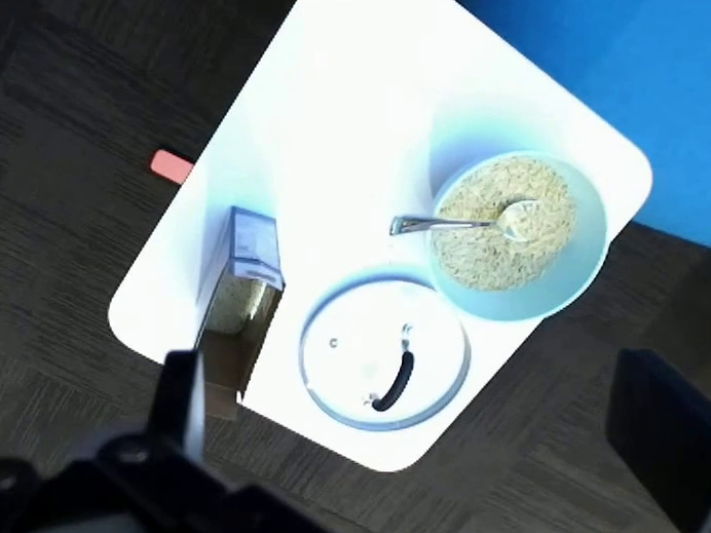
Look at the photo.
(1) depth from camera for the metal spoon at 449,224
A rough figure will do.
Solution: 0.65 m
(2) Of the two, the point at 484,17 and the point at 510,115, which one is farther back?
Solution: the point at 484,17
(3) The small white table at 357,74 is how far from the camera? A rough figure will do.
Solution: 0.64 m
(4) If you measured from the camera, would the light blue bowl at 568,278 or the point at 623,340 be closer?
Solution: the light blue bowl at 568,278
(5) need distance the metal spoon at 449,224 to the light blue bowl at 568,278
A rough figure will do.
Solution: 0.11 m
